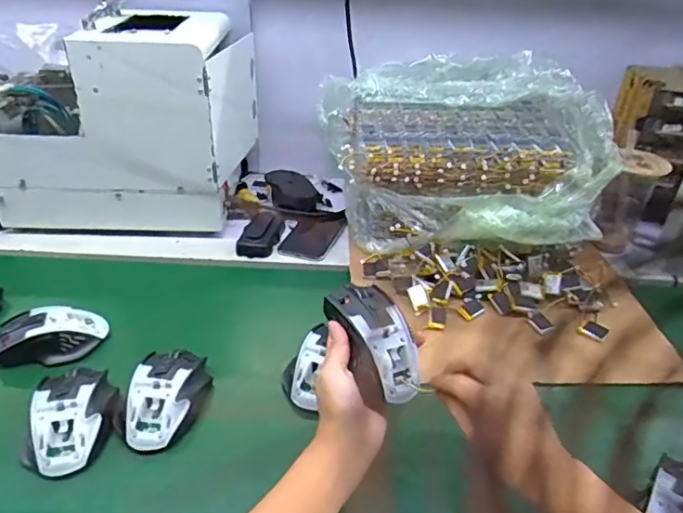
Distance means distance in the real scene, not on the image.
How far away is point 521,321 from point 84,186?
62.0 centimetres

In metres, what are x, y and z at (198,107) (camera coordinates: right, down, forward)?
(-0.188, -0.195, 0.704)

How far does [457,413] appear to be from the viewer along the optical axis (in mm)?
447

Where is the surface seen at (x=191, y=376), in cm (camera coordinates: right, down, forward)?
(-14.9, 12.0, 53.5)

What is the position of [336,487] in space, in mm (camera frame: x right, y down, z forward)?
(-4, 172, 400)

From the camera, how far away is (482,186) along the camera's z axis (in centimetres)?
71.0

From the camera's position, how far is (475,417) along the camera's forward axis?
0.429 metres

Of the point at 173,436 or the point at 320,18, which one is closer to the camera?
the point at 173,436

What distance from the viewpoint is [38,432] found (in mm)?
475

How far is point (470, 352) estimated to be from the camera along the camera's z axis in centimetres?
62.7

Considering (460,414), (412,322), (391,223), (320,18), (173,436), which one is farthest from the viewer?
(320,18)

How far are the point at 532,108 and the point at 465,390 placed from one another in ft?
1.829

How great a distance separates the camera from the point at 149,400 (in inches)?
20.05

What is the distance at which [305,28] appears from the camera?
35.35 inches

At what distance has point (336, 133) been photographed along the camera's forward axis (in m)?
0.877

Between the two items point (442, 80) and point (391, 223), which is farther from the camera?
point (442, 80)

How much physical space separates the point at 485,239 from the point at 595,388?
0.225 meters

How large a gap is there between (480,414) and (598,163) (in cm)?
41.3

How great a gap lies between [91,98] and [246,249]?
0.279 meters

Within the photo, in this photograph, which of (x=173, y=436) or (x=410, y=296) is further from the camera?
(x=410, y=296)

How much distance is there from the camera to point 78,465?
47.2 centimetres

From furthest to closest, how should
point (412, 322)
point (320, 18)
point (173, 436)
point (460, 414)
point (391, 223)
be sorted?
point (320, 18)
point (391, 223)
point (412, 322)
point (173, 436)
point (460, 414)

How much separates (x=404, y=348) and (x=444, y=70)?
571 mm
